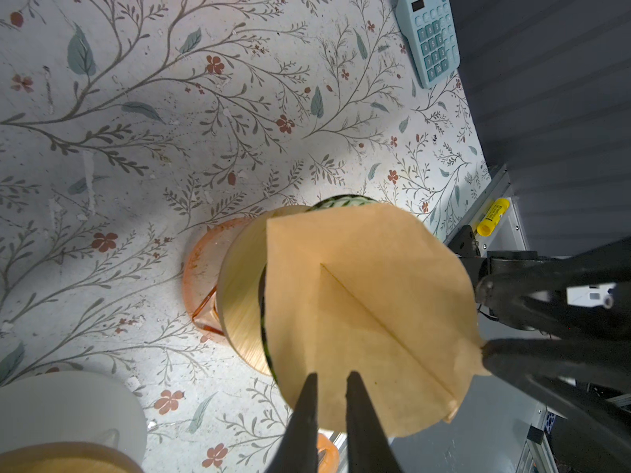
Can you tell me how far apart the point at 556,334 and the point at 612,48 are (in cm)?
50.1

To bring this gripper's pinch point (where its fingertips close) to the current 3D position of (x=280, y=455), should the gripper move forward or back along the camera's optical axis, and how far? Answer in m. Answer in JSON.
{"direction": "back", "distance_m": 0.031}

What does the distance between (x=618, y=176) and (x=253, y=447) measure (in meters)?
0.664

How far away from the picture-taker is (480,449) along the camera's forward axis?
1.494 feet

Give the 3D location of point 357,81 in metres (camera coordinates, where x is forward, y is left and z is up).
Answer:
(0.329, -0.053, 0.181)

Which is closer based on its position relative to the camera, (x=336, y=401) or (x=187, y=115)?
(x=336, y=401)

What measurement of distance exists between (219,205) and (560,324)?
0.242m

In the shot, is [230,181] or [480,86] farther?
[480,86]

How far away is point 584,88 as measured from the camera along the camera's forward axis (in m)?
0.402

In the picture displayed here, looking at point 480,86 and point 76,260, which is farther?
point 480,86

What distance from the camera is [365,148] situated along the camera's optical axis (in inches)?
13.14

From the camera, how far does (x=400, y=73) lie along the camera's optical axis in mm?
372

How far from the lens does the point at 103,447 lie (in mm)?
125

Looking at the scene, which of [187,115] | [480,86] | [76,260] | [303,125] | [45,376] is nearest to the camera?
[45,376]

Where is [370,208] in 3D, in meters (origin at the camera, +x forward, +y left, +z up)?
(0.098, -0.021, 0.010)

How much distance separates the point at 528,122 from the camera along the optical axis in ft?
1.564

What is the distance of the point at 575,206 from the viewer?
0.489 m

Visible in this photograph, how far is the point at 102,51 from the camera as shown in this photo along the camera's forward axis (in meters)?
0.202

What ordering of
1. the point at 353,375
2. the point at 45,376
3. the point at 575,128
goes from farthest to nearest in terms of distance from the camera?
1. the point at 575,128
2. the point at 45,376
3. the point at 353,375

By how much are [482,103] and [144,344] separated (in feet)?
2.121

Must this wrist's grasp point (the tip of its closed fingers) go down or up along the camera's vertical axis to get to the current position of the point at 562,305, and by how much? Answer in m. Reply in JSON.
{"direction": "up", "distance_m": 0.020}

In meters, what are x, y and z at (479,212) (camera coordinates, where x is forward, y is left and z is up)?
(0.480, -0.310, 0.042)

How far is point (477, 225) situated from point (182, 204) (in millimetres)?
478

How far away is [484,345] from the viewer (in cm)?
10.3

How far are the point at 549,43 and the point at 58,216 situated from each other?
65.3cm

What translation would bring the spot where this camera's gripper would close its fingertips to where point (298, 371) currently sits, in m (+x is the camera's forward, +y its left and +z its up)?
(0.008, 0.012, 0.003)

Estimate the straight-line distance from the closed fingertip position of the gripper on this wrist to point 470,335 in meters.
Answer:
0.065
